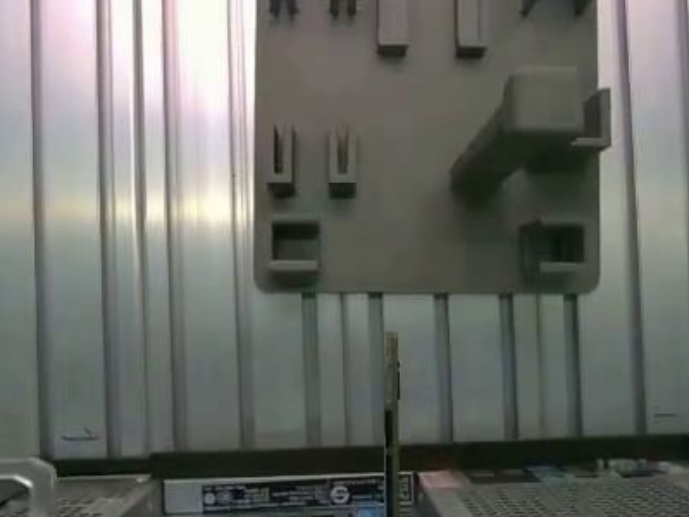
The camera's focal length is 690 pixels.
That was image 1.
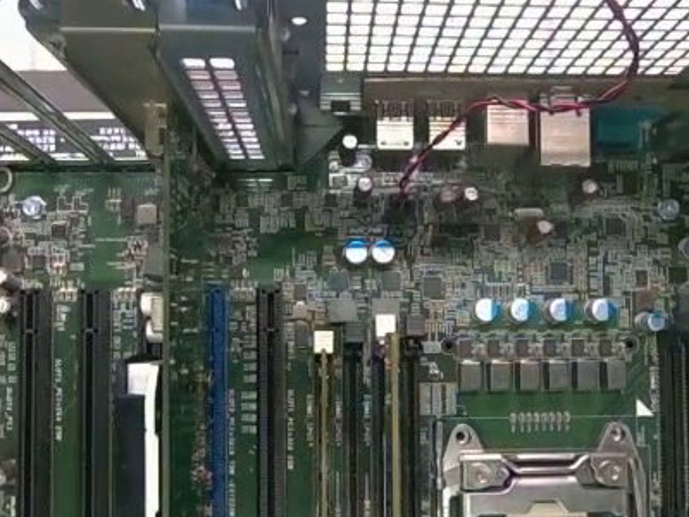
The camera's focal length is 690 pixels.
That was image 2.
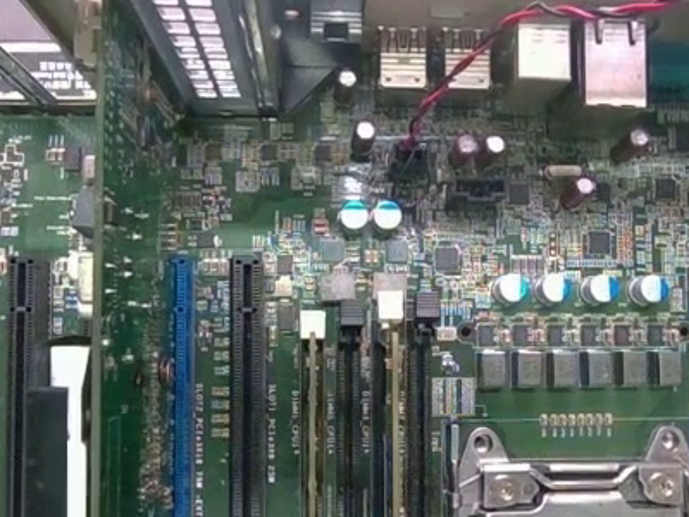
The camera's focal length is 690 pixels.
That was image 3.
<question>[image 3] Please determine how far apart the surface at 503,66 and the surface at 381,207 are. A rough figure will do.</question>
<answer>about 50 millimeters</answer>
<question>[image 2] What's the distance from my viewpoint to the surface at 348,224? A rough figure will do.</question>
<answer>about 247 millimeters</answer>
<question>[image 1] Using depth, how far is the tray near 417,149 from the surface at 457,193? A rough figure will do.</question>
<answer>about 36 millimeters</answer>
